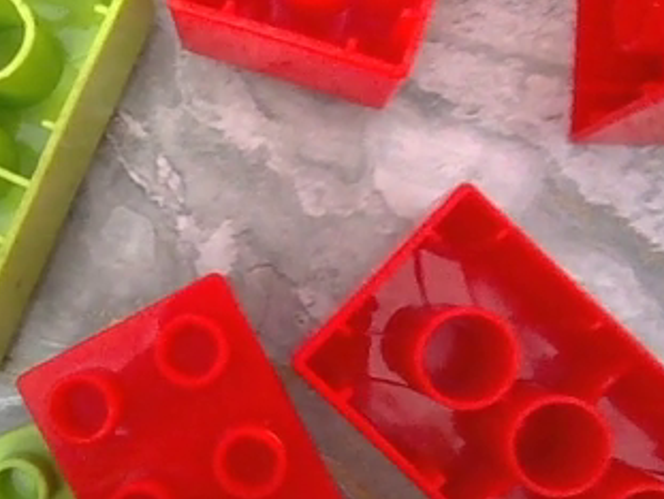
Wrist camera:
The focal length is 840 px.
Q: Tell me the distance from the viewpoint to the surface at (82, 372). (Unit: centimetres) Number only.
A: 10.4
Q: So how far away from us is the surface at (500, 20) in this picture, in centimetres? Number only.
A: 13.3
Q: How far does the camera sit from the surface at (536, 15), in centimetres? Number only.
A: 13.4
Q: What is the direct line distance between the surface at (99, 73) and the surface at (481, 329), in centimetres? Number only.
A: 6.0
